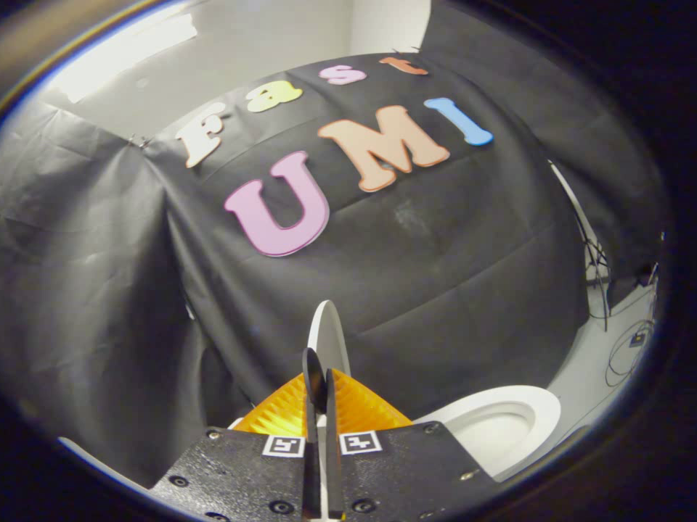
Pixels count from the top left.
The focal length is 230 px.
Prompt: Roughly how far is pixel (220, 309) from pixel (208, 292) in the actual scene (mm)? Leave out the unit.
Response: 61

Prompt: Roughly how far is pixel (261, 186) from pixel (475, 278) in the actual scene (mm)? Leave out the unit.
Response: 585

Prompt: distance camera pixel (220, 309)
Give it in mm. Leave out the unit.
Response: 509

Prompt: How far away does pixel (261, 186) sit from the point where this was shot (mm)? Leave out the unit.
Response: 545

